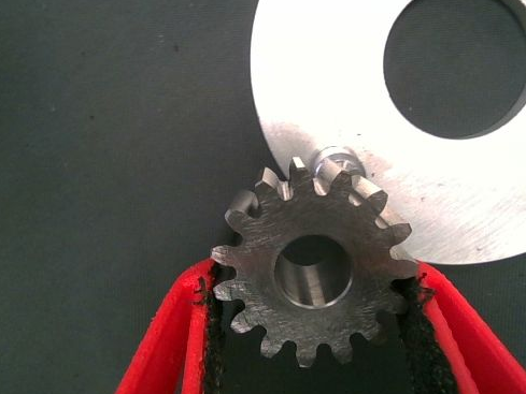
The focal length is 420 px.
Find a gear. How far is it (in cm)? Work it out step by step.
Location: (322, 298)
Opposite edges: (242, 332), (382, 191)
Span in the image = √((382 - 242)² + (332 - 191)²) = 199 px
True span ≈ 4.1 cm
Distance from the camera = focal length × true span / span in the image = 420 × 4.1 / 199 = 8.7 cm
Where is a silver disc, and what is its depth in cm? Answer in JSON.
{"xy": [494, 194], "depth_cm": 13.8}
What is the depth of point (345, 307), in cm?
8.4
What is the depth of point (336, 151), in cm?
13.4
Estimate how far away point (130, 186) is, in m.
0.151
